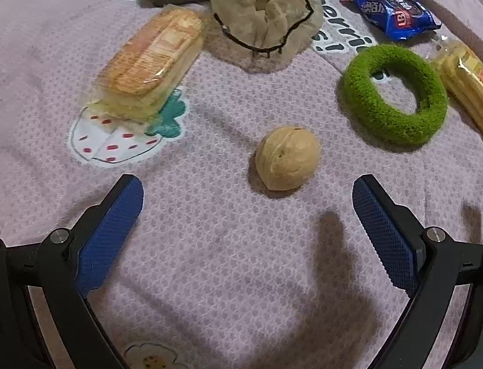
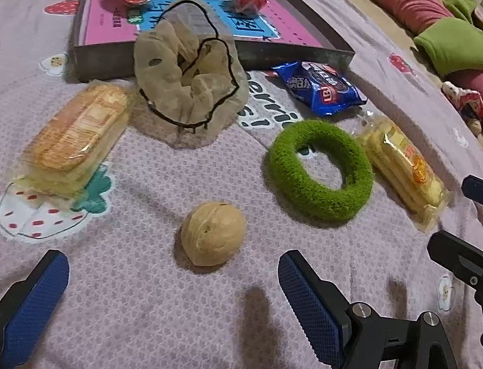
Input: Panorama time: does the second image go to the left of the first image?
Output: no
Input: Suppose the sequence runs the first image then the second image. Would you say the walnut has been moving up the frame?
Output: no
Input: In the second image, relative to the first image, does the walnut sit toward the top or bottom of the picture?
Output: bottom
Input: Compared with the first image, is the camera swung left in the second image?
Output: no
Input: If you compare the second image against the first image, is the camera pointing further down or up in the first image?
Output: down
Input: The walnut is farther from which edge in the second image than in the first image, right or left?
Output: right
